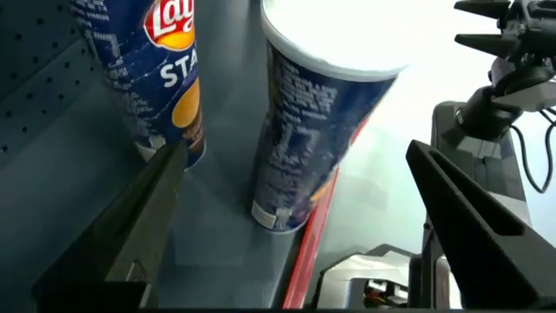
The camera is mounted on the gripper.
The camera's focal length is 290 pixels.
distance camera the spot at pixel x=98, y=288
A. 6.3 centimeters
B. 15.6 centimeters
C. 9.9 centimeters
A. 6.3 centimeters

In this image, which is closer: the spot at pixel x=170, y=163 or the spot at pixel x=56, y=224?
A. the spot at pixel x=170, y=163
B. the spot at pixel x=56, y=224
A. the spot at pixel x=170, y=163

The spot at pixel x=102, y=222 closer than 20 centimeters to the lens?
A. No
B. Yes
B. Yes

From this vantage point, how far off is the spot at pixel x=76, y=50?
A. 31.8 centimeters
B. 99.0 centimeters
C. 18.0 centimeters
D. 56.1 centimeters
A. 31.8 centimeters

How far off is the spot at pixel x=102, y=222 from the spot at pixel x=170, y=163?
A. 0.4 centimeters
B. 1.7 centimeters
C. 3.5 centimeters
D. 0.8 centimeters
C. 3.5 centimeters

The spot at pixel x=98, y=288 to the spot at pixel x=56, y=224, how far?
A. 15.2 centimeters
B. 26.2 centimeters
B. 26.2 centimeters

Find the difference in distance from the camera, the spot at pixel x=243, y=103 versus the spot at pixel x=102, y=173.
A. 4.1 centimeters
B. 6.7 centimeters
B. 6.7 centimeters

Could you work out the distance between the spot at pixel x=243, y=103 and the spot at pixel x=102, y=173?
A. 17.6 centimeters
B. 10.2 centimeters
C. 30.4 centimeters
A. 17.6 centimeters

